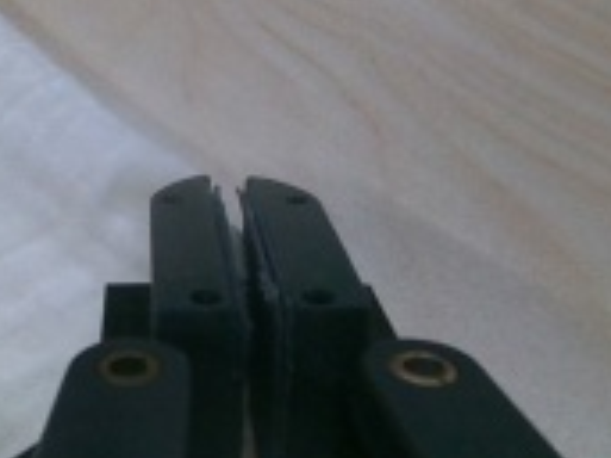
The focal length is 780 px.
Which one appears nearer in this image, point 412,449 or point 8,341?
point 412,449

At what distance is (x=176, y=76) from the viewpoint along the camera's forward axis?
0.131m

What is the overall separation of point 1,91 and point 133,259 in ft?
0.181

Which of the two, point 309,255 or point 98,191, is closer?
point 309,255

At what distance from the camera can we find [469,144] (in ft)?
0.397

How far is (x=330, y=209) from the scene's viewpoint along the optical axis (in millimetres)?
118

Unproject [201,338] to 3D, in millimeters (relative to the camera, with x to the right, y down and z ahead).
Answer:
(-10, 10, 74)

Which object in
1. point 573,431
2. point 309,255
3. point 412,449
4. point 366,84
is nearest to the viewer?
point 412,449

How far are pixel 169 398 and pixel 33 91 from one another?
0.283ft

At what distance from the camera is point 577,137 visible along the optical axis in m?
0.120

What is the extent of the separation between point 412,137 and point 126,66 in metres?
0.051

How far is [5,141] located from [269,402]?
75mm

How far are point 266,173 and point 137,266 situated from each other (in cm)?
3.2

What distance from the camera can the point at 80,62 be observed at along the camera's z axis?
134 mm

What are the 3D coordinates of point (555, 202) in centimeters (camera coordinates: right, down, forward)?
(3.4, -0.4, 11.6)

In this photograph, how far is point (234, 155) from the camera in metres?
0.123

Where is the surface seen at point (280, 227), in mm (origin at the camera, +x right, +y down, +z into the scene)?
(-3, 0, 88)

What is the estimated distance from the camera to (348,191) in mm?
119

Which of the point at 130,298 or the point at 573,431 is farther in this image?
the point at 573,431

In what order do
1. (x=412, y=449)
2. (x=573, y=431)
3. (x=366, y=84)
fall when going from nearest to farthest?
(x=412, y=449) → (x=573, y=431) → (x=366, y=84)

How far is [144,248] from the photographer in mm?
98

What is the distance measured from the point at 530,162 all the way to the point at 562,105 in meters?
0.011

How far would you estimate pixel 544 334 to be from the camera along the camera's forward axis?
10.8cm
